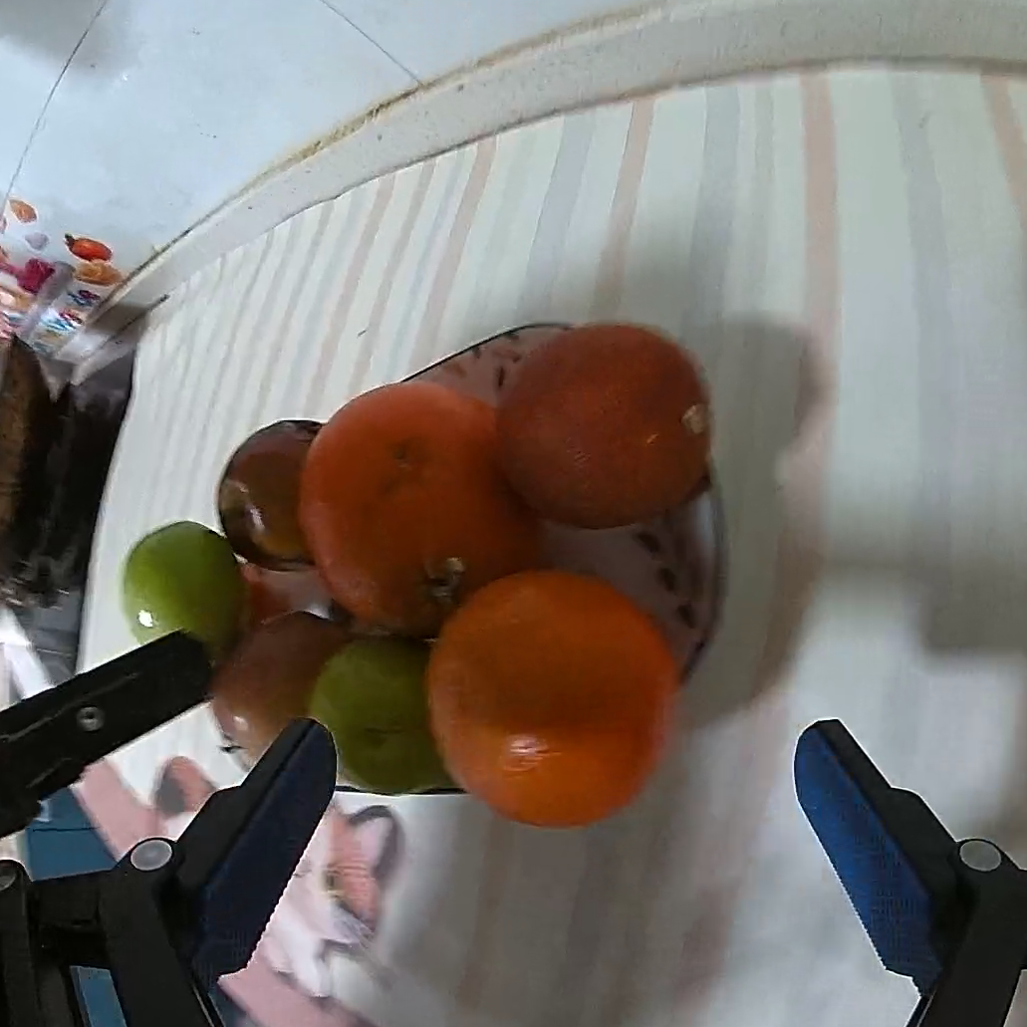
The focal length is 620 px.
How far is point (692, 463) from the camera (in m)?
0.144
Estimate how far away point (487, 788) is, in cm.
13.8
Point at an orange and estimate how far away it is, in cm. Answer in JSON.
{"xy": [553, 692], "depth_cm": 12.9}
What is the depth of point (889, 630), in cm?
15.9
